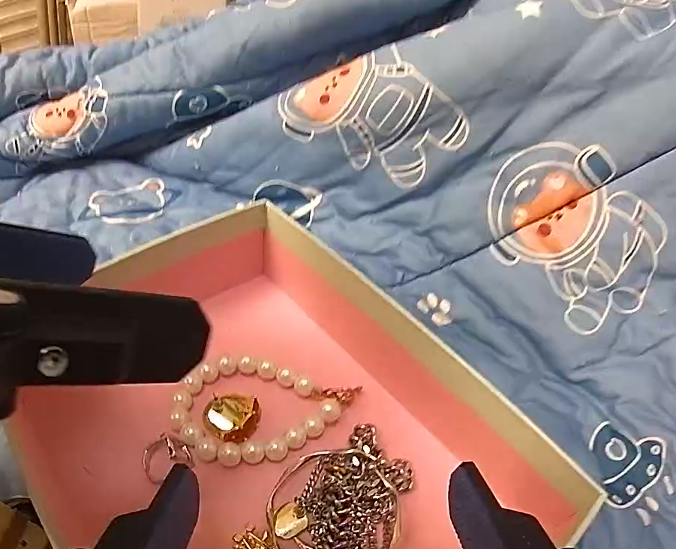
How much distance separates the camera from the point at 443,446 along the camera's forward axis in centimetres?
18.7

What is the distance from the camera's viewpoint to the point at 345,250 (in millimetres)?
277

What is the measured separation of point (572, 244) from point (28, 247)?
0.24m

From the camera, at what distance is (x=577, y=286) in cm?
22.4

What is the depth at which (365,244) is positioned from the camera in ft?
0.90

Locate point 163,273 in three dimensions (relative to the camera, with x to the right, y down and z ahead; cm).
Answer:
(-8.1, -0.2, 20.5)

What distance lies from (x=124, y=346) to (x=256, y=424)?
0.382 ft

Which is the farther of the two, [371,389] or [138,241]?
[138,241]

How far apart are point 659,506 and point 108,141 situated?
0.42 meters

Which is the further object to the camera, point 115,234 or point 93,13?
point 93,13

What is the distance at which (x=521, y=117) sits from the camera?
22.5 centimetres

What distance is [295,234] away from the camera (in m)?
0.22

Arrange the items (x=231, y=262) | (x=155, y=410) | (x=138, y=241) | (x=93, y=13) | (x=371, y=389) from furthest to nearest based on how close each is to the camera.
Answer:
(x=93, y=13), (x=138, y=241), (x=231, y=262), (x=371, y=389), (x=155, y=410)

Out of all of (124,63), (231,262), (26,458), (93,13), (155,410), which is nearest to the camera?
(26,458)

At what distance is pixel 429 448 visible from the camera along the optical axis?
187 millimetres

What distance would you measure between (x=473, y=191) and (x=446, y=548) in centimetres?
18.2

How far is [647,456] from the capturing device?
0.625 ft

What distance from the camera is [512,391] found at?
0.707ft

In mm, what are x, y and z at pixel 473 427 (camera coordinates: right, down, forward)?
(54, 59, 169)

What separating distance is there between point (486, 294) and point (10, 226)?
0.22 m

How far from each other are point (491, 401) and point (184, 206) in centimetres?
22.4

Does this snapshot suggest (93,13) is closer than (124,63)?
No

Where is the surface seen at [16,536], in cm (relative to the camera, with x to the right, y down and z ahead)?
(-9.9, 7.6, 9.9)
